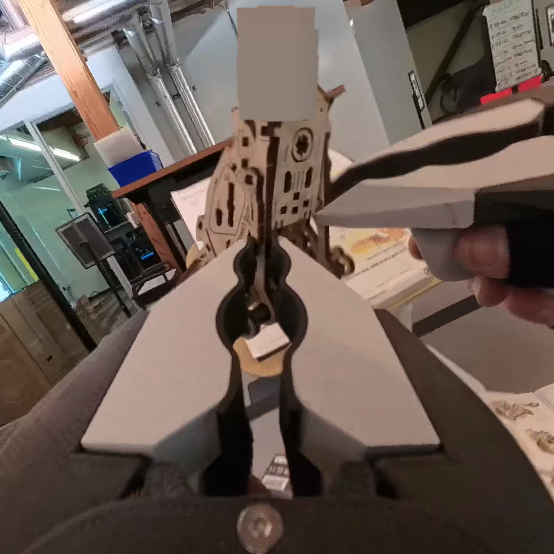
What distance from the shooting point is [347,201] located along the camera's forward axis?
15.5cm

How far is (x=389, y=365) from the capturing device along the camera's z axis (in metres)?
0.080

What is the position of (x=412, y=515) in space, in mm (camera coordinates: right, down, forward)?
(19, 33, 51)

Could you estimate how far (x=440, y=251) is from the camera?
6.23 inches

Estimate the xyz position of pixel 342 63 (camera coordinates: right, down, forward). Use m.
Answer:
(0.814, -2.677, 4.572)

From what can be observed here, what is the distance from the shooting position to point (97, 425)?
0.214 feet

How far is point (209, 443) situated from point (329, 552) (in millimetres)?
30

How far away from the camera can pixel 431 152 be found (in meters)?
0.160

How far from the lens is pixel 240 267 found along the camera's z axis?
11.3 centimetres

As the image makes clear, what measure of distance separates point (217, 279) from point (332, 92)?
1874mm

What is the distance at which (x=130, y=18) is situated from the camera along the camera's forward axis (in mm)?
2811

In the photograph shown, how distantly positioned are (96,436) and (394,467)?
0.052 metres

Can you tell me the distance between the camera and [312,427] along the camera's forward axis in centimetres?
6.8

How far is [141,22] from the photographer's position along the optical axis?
3.115 m

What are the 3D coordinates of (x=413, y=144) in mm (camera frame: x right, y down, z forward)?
(60, -59, 163)
